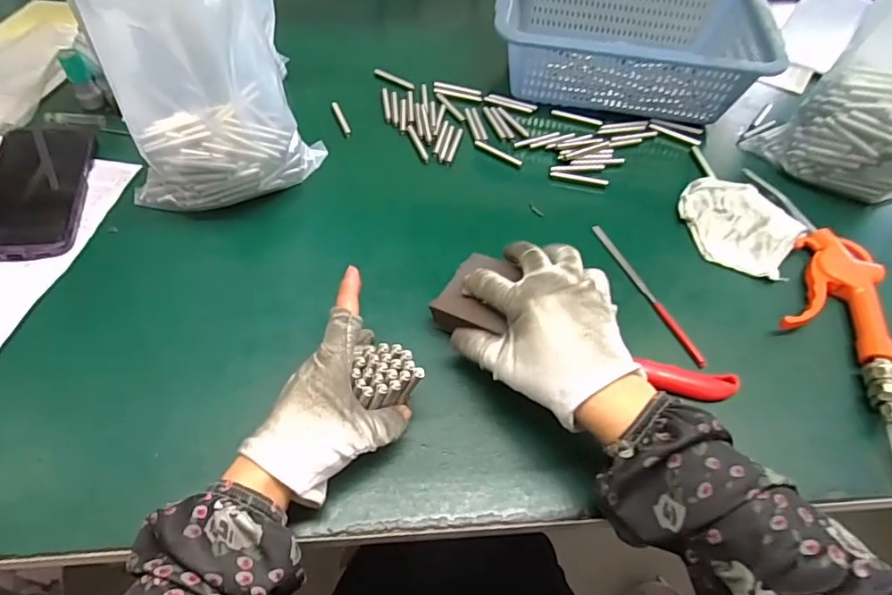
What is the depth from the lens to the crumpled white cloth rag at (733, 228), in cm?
49.0
